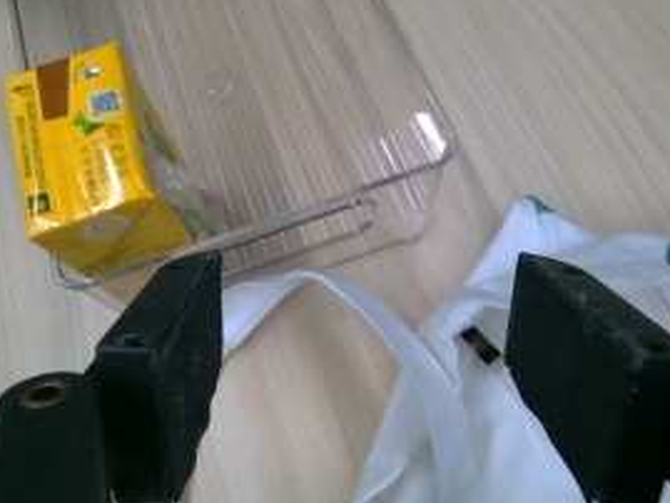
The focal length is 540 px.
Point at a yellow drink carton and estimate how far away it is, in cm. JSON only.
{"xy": [110, 192], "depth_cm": 16.2}
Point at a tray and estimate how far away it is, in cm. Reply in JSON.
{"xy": [257, 33], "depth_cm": 32.6}
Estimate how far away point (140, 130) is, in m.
0.176
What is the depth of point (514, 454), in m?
0.210
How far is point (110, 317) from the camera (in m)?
0.267
